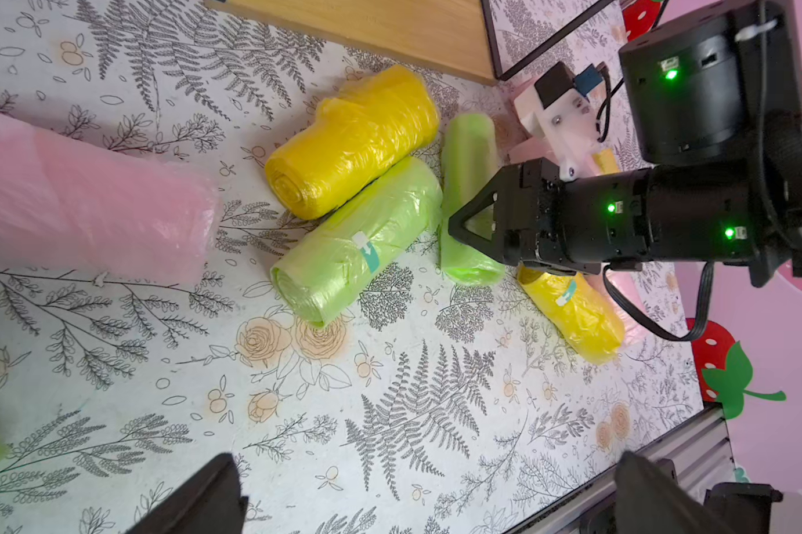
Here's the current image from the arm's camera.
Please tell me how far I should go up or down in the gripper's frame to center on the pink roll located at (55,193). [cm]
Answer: Up by 3.1 cm.
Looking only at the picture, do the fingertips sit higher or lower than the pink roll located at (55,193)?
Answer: Lower.
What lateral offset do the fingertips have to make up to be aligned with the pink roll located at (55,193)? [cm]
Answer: Left by 16.5 cm.
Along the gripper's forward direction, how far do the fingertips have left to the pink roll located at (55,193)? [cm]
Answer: 9.9 cm.
